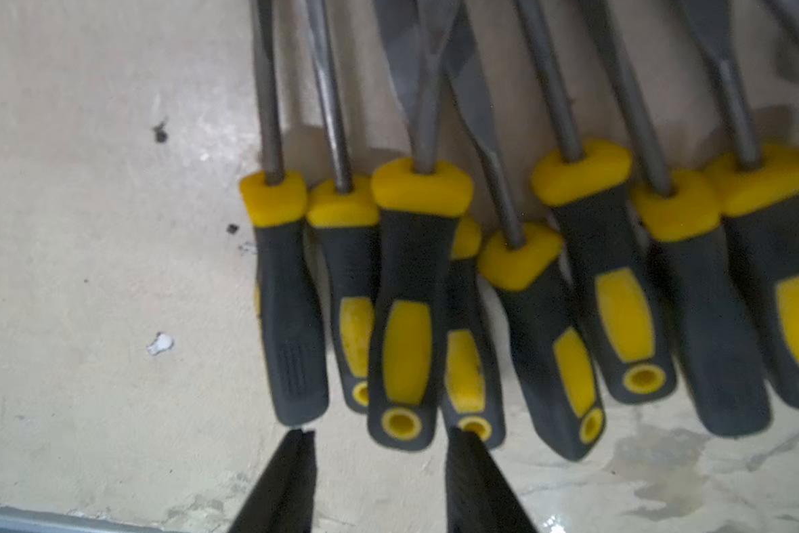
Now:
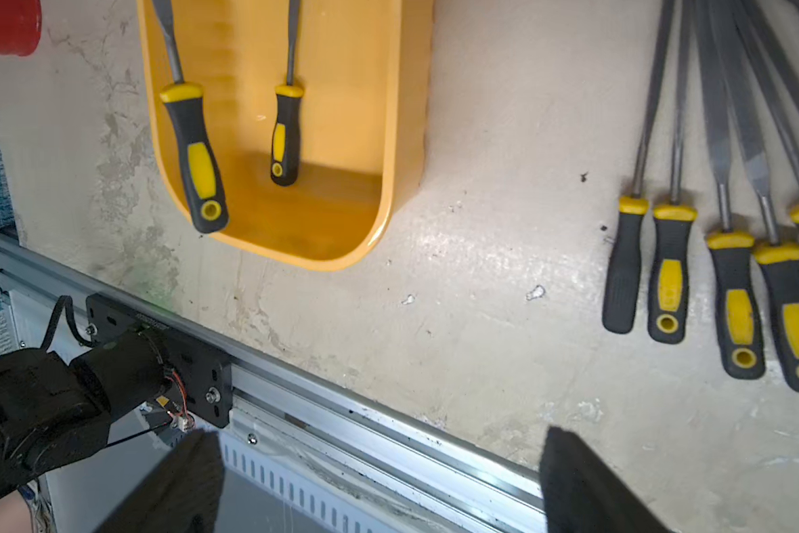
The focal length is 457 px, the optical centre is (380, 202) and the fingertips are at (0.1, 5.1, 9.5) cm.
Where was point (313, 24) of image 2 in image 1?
out of view
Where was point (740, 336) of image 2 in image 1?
[466, 402]
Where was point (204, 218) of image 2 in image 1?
out of view
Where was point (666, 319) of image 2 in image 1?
[368, 391]
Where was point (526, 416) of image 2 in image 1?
[215, 492]
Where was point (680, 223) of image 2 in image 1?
[359, 233]
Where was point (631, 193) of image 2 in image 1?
[264, 175]
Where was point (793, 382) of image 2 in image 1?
[562, 443]
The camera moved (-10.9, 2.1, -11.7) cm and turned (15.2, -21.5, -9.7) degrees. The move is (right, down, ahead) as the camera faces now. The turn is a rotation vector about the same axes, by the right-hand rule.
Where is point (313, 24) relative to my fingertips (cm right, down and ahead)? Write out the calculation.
In image 1: out of view, so can't triangulate
Depth by eye ≈ 28.0 cm
Right of the camera ≈ -4.1 cm
Down from the camera ≈ -10.2 cm
Offset = (right, down, depth) − fingertips = (-4.1, -10.2, 28.0) − (0.1, 5.1, 9.5) = (-4.2, -15.3, 18.5) cm
Between the fingers? no
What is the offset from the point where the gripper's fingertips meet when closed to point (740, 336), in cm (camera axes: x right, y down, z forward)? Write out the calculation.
In image 1: (466, 402)
Lens distortion: small
Without the rotation = (466, 402) rotated by (-15.2, 21.5, 9.7) degrees = (643, 657)
Shift in y = 657 − 336 = 321 px
Pixels from centre = 657 − 202 = 455 px
Depth = (focal length × move down − pixels from centre × move ahead) / shift = (457 × 2.1 − 455 × (-11.7)) / 321 = (959.7 − (-5323.5)) / 321 = 6283.2 / 321 = 19.6 cm
Right of the camera ≈ 15.5 cm
Down from the camera ≈ 5.4 cm
Offset = (right, down, depth) − fingertips = (15.5, 5.4, 19.6) − (0.1, 5.1, 9.5) = (15.4, 0.3, 10.1) cm
Between the fingers? no
